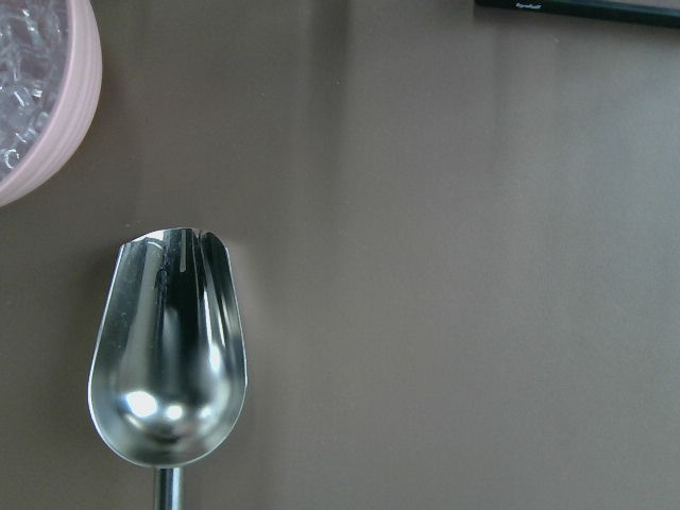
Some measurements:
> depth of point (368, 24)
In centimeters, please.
33.0 cm.
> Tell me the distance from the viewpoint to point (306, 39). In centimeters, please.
33.0 cm.
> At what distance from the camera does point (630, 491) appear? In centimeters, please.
34.6 cm.
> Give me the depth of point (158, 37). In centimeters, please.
33.0 cm.
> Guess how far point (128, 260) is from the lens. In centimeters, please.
31.6 cm.
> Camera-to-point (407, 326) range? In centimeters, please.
34.0 cm.
